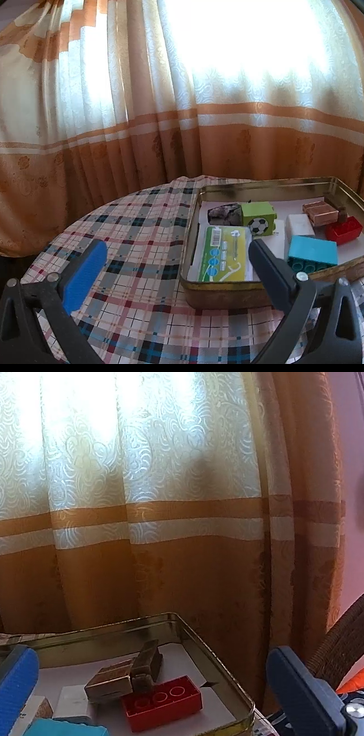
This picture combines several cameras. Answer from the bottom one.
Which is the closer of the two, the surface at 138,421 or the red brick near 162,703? The red brick near 162,703.
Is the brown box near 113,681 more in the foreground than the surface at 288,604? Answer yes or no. Yes.
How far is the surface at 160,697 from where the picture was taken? 22.8 cm.
